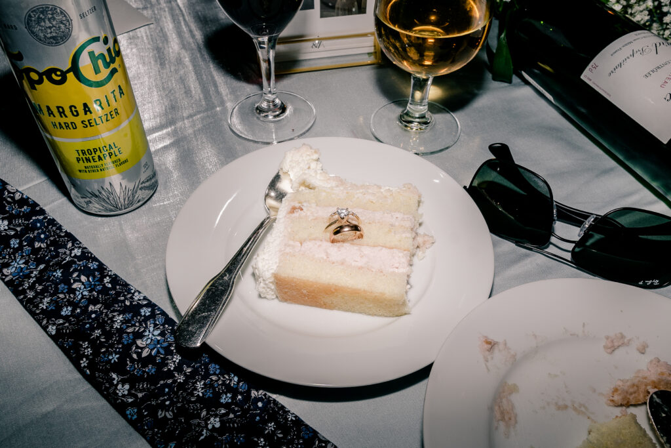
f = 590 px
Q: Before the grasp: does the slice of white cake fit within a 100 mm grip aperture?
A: Yes.
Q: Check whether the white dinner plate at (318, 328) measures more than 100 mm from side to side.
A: Yes.
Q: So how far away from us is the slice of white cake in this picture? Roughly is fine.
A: 331 mm.
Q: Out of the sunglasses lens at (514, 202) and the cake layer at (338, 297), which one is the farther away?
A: The sunglasses lens.
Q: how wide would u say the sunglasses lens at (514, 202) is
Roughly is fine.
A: 65 mm.
